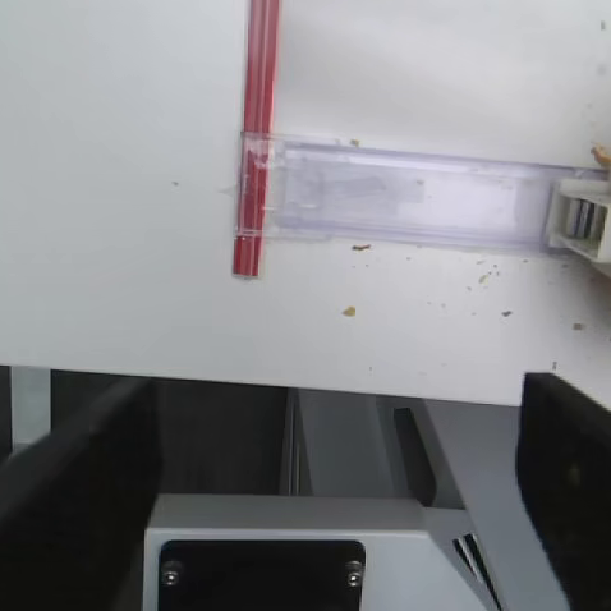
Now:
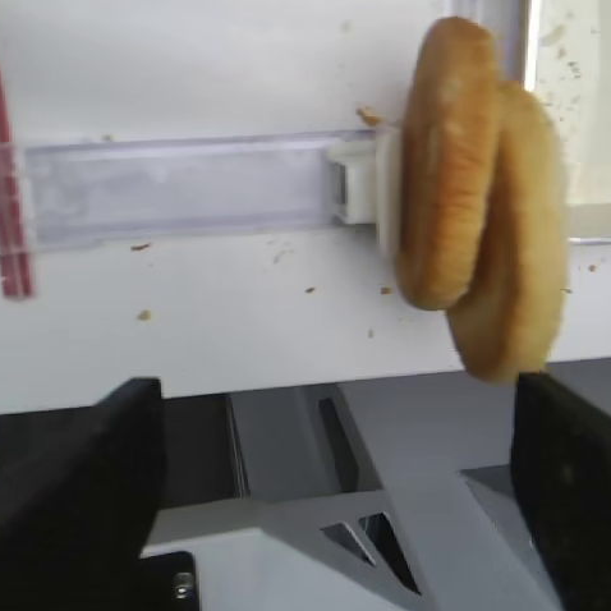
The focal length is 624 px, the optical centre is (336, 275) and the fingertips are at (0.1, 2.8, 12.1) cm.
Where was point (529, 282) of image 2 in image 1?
out of view
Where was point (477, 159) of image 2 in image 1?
out of view
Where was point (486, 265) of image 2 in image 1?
out of view
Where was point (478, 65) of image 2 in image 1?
out of view
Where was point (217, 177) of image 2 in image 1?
[447, 193]
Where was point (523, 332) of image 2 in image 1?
out of view
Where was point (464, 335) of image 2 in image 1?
out of view
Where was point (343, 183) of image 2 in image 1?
[586, 220]
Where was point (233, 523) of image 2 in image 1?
[400, 522]
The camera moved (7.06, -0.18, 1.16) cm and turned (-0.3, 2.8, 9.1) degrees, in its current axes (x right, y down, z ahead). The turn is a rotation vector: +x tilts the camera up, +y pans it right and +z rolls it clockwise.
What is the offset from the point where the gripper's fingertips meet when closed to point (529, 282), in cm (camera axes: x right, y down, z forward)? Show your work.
In image 1: out of view, so can't triangulate
Depth by eye ≈ 15.8 cm
Right of the camera = (x - centre x) · depth / focal length = (529 - 336) · 15.8 / 624 = 4.9 cm
Down from the camera = (y - centre y) · depth / focal length = (282 - 275) · 15.8 / 624 = 0.2 cm
Offset = (right, down, depth) - fingertips = (4.9, 0.2, 15.8) - (0.1, 2.8, 12.1) = (4.8, -2.6, 3.7) cm
Between the fingers? no
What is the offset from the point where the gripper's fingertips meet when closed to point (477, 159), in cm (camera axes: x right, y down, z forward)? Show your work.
In image 1: out of view, so can't triangulate
Depth by eye ≈ 15.3 cm
Right of the camera = (x - centre x) · depth / focal length = (477 - 336) · 15.3 / 624 = 3.5 cm
Down from the camera = (y - centre y) · depth / focal length = (159 - 275) · 15.3 / 624 = -2.8 cm
Offset = (right, down, depth) - fingertips = (3.5, -2.8, 15.3) - (0.1, 2.8, 12.1) = (3.4, -5.6, 3.2) cm
Between the fingers? no
